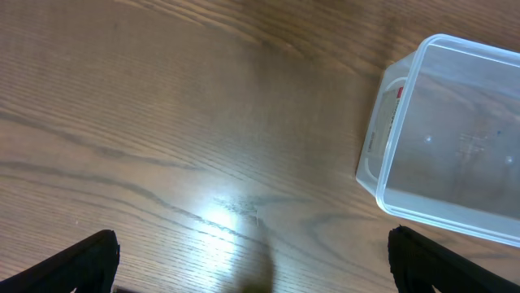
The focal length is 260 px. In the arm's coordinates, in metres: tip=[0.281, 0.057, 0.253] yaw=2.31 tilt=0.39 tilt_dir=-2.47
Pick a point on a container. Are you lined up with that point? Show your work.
Container: pixel (437, 172)
Going straight down, the gripper lands at: (255, 159)
Offset right in the image ≈ 0.253 m
Offset up in the image ≈ -0.016 m
Image right, in the arm's axes = (cos(yaw), sin(yaw)) = (cos(2.31), sin(2.31)) = (-0.674, 0.739)
Image up, in the arm's axes = (-sin(yaw), cos(yaw)) = (-0.739, -0.674)
Move = offset right × image right + offset up × image up = 0.253 × (-0.674, 0.739) + (-0.016) × (-0.739, -0.674) = (-0.159, 0.198) m
Target = tip + move = (0.281, 0.057) + (-0.159, 0.198) = (0.122, 0.255) m
Length of the move = √((-0.159)² + 0.198²) = 0.254 m
Lined up (within 0.02 m)? 0.254 ≥ 0.02, so no
